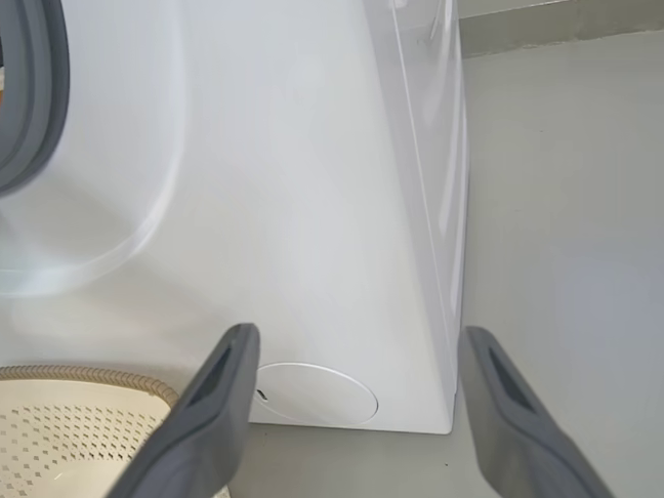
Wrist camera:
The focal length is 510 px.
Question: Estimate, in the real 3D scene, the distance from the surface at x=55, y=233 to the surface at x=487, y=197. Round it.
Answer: Roughly 19 inches in a straight line.

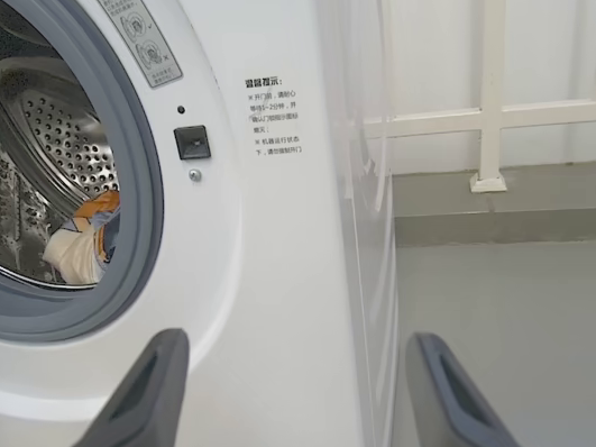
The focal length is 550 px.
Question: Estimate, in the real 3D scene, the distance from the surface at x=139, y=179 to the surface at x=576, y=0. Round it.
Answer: Roughly 39 inches in a straight line.

